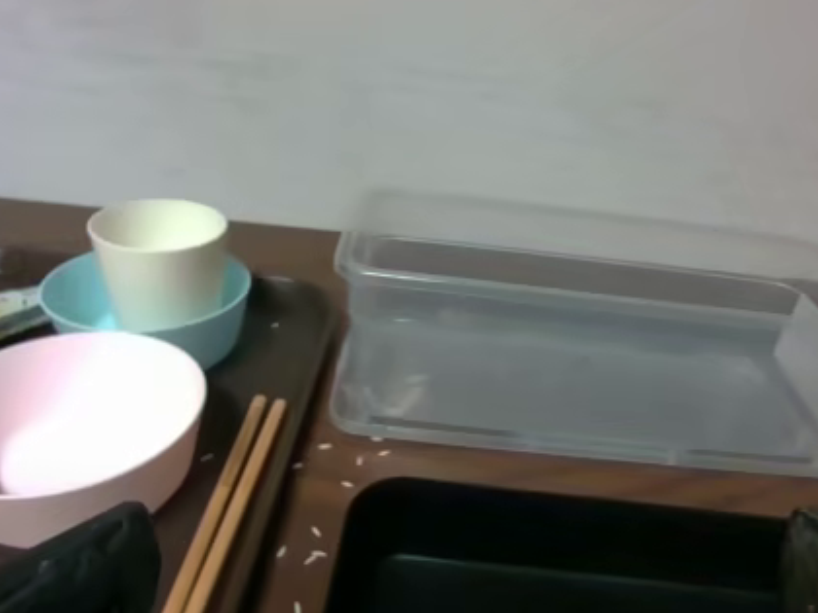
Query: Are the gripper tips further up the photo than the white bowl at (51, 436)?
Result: no
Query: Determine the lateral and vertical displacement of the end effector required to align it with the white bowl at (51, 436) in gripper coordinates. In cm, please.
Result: 20.6 to the left; 10.9 down
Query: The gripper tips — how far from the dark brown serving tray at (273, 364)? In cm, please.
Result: 33.3
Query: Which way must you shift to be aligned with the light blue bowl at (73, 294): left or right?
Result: left
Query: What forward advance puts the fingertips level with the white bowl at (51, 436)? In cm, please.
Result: 19.1
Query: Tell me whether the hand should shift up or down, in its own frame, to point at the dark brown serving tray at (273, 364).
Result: down
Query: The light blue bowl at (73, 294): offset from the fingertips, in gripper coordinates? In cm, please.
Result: 23.7 to the left; 6.8 down; 28.3 forward
